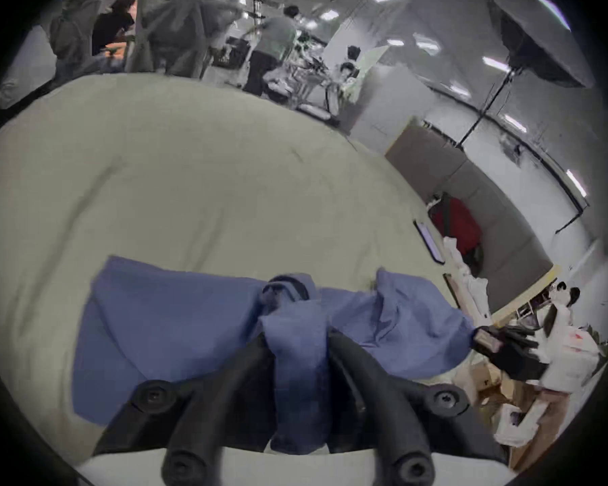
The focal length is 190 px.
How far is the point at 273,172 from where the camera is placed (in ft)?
1.020

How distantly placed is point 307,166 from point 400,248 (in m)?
0.265

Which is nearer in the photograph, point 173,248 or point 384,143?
point 173,248

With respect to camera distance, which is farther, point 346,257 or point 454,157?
point 454,157

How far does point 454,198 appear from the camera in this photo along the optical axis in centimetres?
63.8

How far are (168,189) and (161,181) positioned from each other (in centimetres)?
1.9

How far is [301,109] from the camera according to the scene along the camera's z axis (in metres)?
2.373

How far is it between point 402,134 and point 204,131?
3.843ft

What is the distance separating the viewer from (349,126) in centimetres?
279.6

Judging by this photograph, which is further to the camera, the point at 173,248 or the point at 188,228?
the point at 188,228

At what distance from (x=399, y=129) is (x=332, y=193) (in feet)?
10.916

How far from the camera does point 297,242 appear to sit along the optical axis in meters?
0.231

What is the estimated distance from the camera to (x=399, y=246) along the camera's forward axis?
37.8cm

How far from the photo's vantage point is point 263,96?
8.784 ft

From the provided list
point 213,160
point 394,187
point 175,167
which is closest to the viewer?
point 175,167

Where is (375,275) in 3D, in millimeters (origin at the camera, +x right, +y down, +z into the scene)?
(106, 48, 270)

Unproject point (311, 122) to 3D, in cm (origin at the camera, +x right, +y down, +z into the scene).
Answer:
(3.7, -56.3, 78.4)

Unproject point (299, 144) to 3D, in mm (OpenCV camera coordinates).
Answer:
(-12, -263, 470)

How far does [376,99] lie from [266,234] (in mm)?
3247

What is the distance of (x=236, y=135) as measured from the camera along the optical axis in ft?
1.131

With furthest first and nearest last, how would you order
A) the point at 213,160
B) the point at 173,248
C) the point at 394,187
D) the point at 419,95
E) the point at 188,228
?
the point at 419,95 → the point at 394,187 → the point at 213,160 → the point at 188,228 → the point at 173,248

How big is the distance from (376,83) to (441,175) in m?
2.735

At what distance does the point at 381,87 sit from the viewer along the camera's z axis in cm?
213.9
